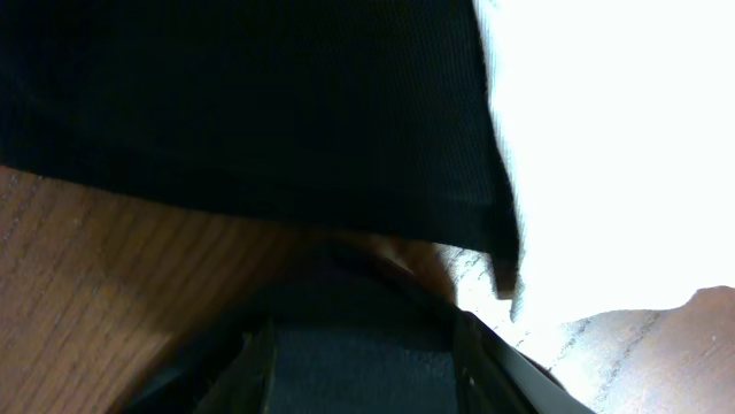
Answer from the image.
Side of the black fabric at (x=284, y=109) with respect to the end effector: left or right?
The answer is left.
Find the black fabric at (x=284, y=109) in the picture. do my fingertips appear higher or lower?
The fingertips are lower in the picture.
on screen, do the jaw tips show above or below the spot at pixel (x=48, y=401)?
The jaw tips appear above the spot at pixel (x=48, y=401) in the image.
